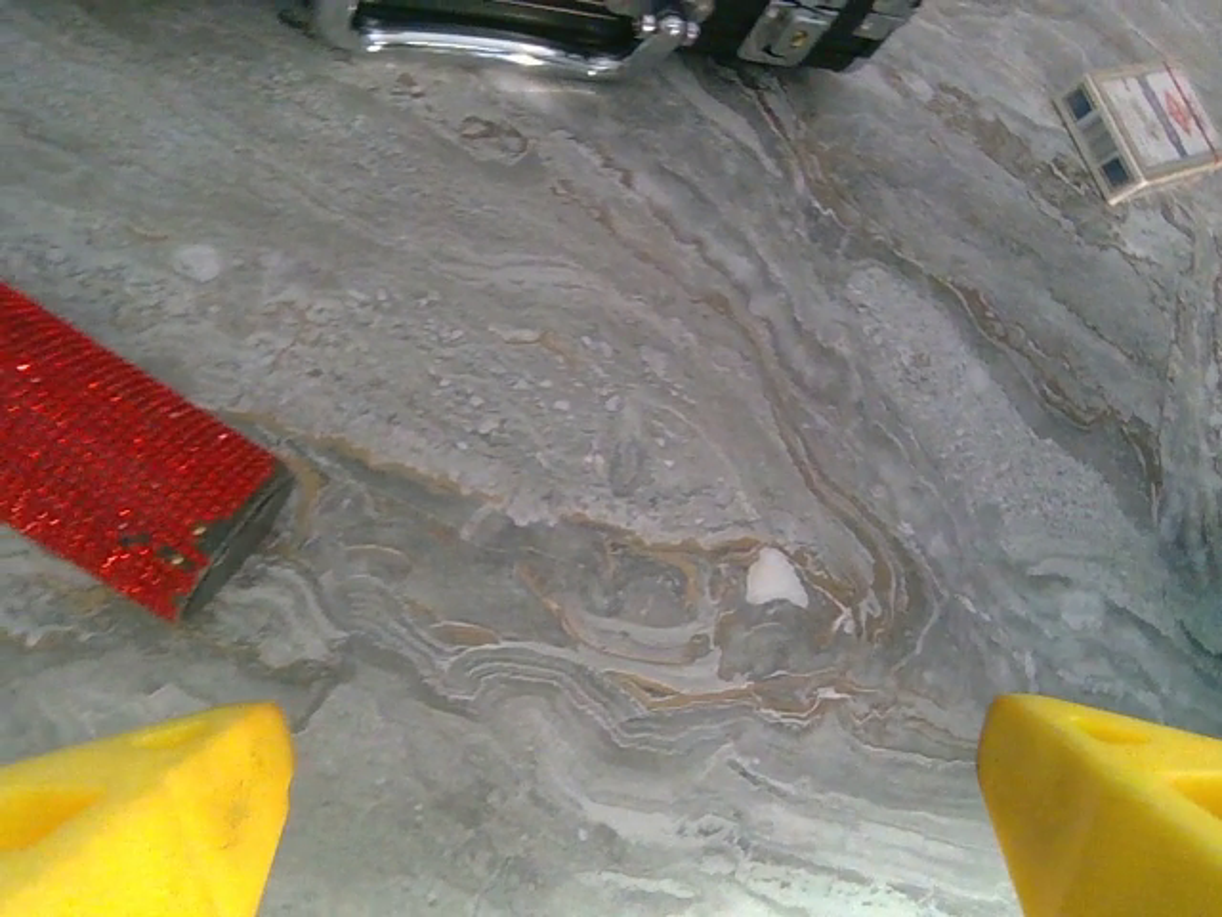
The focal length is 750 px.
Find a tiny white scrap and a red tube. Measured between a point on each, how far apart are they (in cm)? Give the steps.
Tiny white scrap: at (774, 577), depth: about 22.7 cm
Red tube: at (115, 478), depth: about 13.9 cm
Difference in the image plane: about 14.5 cm
Depth difference = 22.7 - 13.9 = 8.8 cm
Straight-line distance = sqrt(difference in the image plane^2 + depth difference^2) = sqrt(14.5^2 + 8.8^2) = 17.0 cm
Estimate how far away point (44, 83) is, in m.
0.185
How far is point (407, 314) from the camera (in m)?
0.205
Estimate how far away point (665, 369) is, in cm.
23.2
